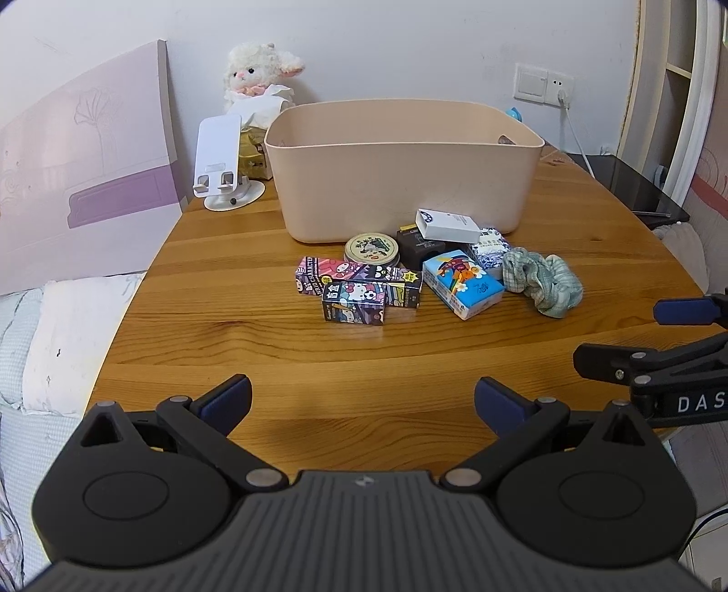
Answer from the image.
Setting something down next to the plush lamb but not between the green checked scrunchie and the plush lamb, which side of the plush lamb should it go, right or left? Left
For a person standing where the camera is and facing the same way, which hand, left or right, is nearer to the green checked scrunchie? Right
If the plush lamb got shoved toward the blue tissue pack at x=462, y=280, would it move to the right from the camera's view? Yes
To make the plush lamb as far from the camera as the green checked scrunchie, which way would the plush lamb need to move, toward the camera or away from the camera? Toward the camera
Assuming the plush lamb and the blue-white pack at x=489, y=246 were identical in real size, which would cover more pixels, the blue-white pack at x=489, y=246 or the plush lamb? The blue-white pack
